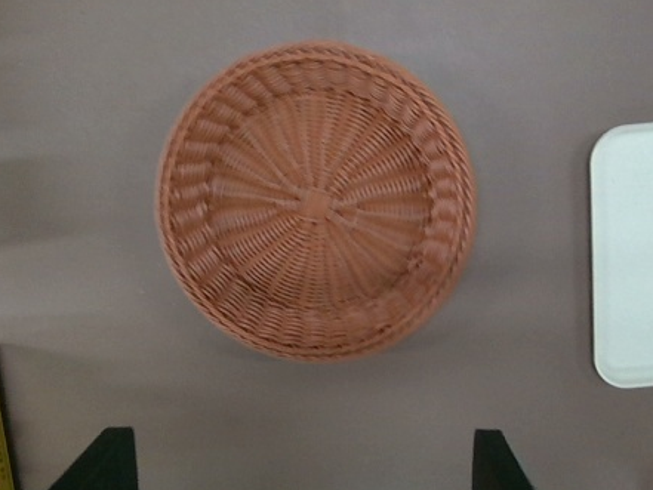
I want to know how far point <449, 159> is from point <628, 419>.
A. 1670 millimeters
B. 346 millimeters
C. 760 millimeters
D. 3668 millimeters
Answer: B. 346 millimeters
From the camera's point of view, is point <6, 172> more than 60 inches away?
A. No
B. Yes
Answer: A. No
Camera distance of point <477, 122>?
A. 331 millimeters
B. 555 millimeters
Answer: B. 555 millimeters
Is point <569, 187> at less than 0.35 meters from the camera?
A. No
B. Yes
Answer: A. No
